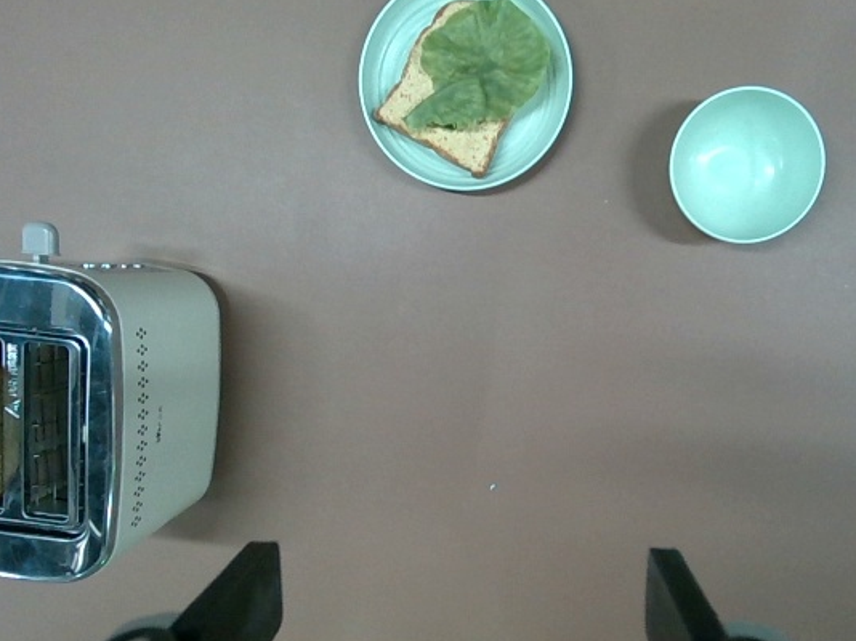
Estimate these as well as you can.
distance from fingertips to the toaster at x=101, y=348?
16.4 in.
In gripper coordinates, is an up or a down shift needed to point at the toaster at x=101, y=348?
Up.
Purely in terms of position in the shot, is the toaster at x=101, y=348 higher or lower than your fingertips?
Higher.
